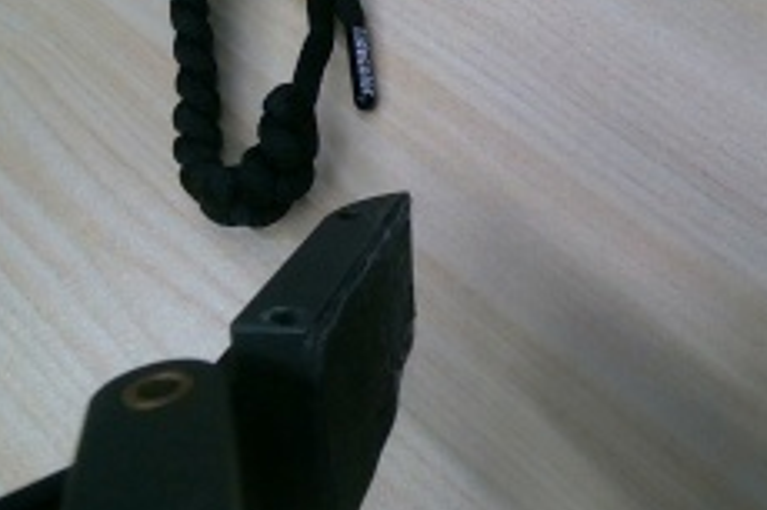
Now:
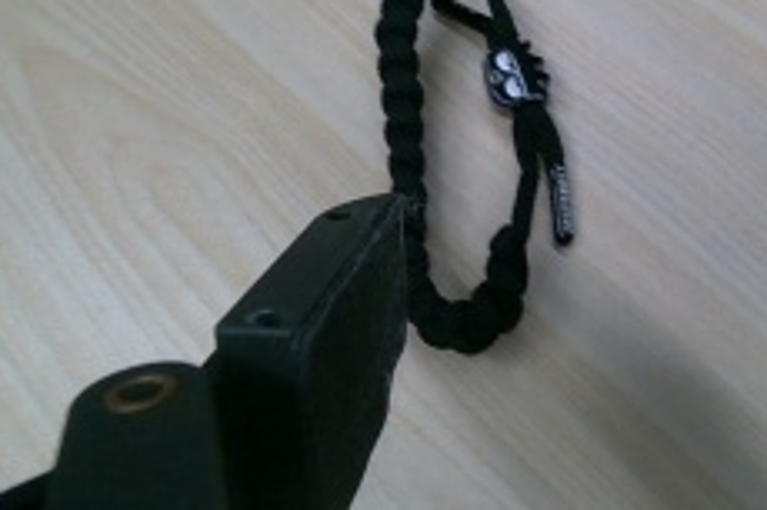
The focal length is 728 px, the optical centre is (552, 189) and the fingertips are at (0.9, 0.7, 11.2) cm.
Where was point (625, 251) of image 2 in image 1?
[436, 113]
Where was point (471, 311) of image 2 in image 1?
[241, 177]
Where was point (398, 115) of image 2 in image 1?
out of view
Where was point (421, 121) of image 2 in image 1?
out of view
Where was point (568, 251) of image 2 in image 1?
[372, 117]
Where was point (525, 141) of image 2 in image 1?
[319, 5]
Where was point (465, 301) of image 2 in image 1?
[234, 167]
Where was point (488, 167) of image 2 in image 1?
[272, 29]
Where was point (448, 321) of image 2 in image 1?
[219, 191]
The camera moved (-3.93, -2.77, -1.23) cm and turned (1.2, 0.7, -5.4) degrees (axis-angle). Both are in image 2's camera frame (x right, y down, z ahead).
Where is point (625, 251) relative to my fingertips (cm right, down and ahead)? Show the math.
Same point in image 1: (436, 113)
Lens distortion: small
Without the rotation = (436, 113) rotated by (-1.2, -0.7, 5.4) degrees = (434, 117)
Parallax in x = 434 - 625 = -191 px
Pixels from centre = 434 - 552 = -118 px
Depth = (focal length * move right - pixels from centre * move ahead) / parallax = (728 * (-3.93) - (-118) * (-1.23)) / (-191) = (-2861.04 - 145.14) / (-191) = -3006.18 / (-191) = 15.7 cm
Right of the camera = (x - centre x) * depth / focal length = (625 - 552) * 15.7 / 728 = 1.6 cm
Down from the camera = (y - centre y) * depth / focal length = (251 - 189) * 15.7 / 728 = 1.3 cm
Offset = (right, down, depth) - fingertips = (1.6, 1.3, 15.7) - (0.9, 0.7, 11.2) = (0.7, 0.6, 4.5) cm
Between the fingers? no
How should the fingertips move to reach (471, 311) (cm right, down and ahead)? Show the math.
Same point in image 1: (241, 177)
Lens distortion: small
Without the rotation = (241, 177) rotated by (-1.2, -0.7, 5.4) degrees = (232, 162)
Parallax in x = 232 - 471 = -239 px
Pixels from centre = 232 - 552 = -320 px
Depth = (focal length * move right - pixels from centre * move ahead) / parallax = (728 * (-3.93) - (-320) * (-1.23)) / (-239) = (-2861.04 - 393.6) / (-239) = -3254.64 / (-239) = 13.6 cm
Right of the camera = (x - centre x) * depth / focal length = (471 - 552) * 13.6 / 728 = -1.5 cm
Down from the camera = (y - centre y) * depth / focal length = (311 - 189) * 13.6 / 728 = 2.3 cm
Offset = (right, down, depth) - fingertips = (-1.5, 2.3, 13.6) - (0.9, 0.7, 11.2) = (-2.4, 1.6, 2.4) cm
Between the fingers? no
